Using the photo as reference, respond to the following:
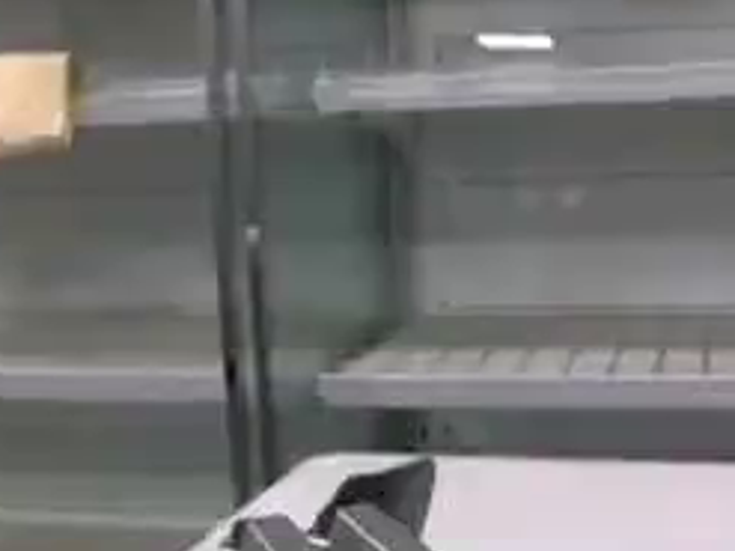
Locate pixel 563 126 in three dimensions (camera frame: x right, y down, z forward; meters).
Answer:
(0.304, -0.229, 1.483)

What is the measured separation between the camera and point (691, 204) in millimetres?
1430

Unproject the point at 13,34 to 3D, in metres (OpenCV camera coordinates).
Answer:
(-0.588, -0.415, 1.826)

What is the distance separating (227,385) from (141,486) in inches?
25.45

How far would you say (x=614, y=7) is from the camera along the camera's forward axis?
1.462m

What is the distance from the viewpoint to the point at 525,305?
1.538 meters

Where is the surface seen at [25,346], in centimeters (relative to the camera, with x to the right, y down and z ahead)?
(-47.7, 10.1, 155.1)

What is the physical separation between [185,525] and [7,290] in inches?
20.45

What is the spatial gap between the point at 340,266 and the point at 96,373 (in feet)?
1.088

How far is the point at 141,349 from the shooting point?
4.740 ft

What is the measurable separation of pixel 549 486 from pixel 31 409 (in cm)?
134.9

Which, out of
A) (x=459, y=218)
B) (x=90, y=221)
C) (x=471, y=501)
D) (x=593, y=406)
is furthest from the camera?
(x=90, y=221)

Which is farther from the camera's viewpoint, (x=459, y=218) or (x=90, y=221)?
(x=90, y=221)

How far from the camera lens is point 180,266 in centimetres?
174.3

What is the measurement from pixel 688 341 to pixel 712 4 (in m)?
0.528

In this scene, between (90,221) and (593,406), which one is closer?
(593,406)

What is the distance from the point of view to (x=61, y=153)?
70.49 inches

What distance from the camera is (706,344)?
124.8 centimetres

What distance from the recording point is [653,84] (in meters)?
1.056

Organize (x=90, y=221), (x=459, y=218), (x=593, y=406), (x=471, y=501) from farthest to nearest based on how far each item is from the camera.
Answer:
(x=90, y=221)
(x=459, y=218)
(x=593, y=406)
(x=471, y=501)

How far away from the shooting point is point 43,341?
1.563m

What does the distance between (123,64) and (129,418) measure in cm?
59.3
